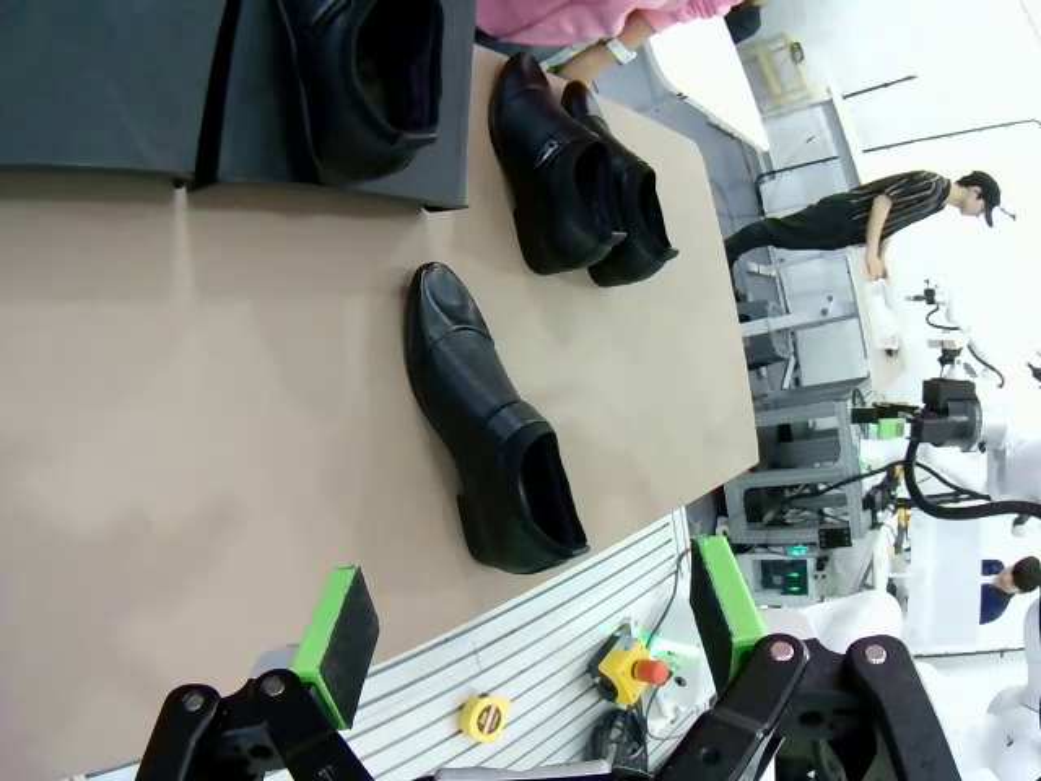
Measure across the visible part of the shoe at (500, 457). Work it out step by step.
Actual span ≈ 26.8 cm
Endpoints: (431, 265), (540, 569)
Span in pixels = sqrt((540 - 431)^2 + (569 - 265)^2) = 323 px
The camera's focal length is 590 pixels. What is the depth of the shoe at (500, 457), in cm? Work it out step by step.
Distance = focal length * actual span / span in pixels = 590 * 26.8 / 323 = 49.0 cm
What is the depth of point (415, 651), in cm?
61.9
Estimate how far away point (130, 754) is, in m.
0.278
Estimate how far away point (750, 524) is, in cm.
276.4
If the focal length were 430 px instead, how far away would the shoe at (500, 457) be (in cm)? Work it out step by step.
Distance = focal length * actual span / span in pixels = 430 * 26.8 / 323 = 35.7 cm
